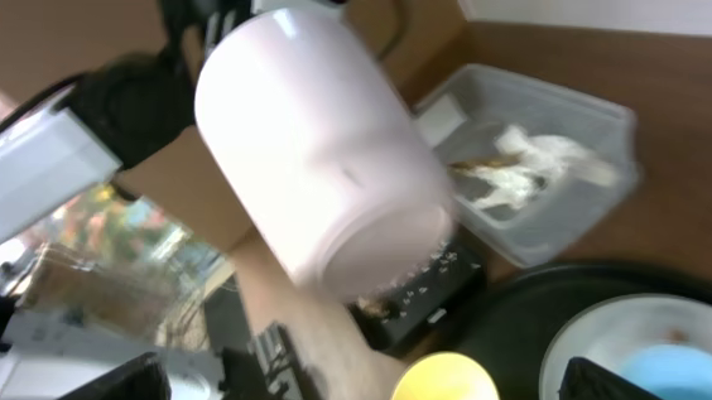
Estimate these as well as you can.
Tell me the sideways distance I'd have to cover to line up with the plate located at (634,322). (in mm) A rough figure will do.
right by 261 mm
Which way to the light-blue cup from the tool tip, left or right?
right
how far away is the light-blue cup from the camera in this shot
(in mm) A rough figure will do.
300 mm
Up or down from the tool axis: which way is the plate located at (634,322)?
down
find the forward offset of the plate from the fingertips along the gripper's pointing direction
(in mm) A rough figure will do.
248 mm
